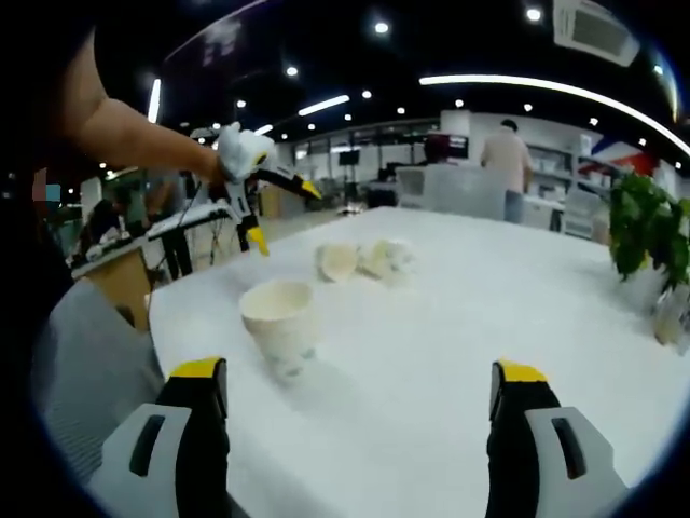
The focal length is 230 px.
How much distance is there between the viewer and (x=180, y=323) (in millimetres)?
312

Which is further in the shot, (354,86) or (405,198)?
(354,86)

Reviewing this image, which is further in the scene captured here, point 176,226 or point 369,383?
point 176,226

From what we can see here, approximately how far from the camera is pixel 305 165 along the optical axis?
567.4cm

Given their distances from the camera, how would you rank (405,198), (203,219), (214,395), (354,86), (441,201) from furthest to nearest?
(354,86)
(405,198)
(441,201)
(203,219)
(214,395)

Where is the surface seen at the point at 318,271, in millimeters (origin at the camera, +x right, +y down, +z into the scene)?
(-82, 19, 499)

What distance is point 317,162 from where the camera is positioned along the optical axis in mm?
5878

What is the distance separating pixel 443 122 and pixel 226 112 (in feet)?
16.031

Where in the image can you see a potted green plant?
(642, 221)

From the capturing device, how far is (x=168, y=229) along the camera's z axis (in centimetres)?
44.9

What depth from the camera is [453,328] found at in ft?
0.962

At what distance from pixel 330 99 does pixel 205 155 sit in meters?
4.549

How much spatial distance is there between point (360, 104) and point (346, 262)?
19.518ft

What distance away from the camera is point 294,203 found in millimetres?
5406

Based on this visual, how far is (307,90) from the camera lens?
3482 mm

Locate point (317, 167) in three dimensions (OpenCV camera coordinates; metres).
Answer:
(-1.048, -2.604, 5.843)

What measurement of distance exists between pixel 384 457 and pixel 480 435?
0.089 m

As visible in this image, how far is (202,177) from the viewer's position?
29.9 cm
